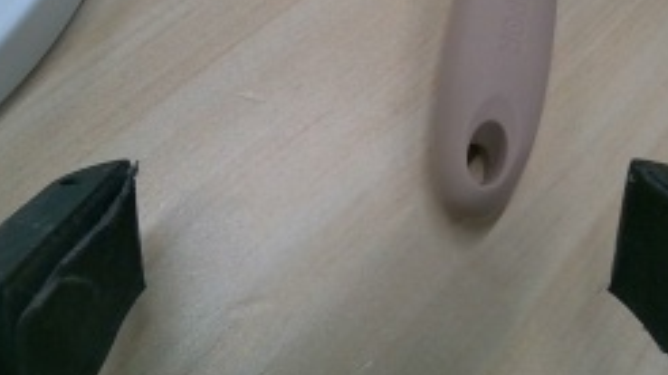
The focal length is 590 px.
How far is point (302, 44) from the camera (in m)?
0.136
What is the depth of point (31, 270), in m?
0.065
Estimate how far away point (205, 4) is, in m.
0.137
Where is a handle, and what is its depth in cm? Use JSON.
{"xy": [501, 23], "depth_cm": 13.4}
